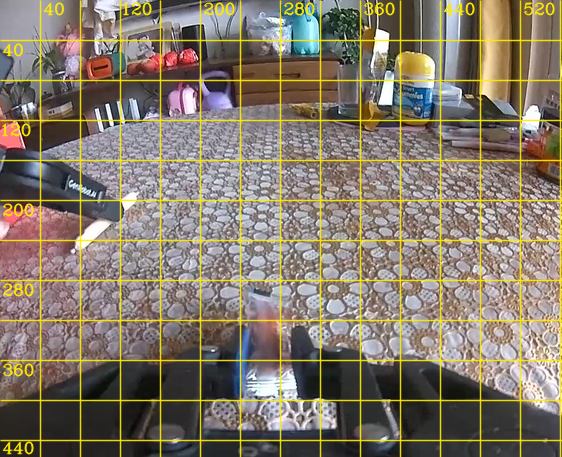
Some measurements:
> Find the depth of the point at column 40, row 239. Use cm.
Close to 28.3 cm.
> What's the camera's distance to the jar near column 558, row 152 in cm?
It's about 31.2 cm away.
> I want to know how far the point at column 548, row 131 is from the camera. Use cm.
About 31.6 cm.
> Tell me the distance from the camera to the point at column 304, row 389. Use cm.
Maybe 9.4 cm.
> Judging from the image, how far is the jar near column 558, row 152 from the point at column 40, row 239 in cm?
Around 57.9 cm, point to point.
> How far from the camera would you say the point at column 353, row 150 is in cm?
It's roughly 40.7 cm from the lens.
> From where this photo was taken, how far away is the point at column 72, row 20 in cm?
Somewhere near 154.4 cm.
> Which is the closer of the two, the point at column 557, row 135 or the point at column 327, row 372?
It's the point at column 327, row 372.
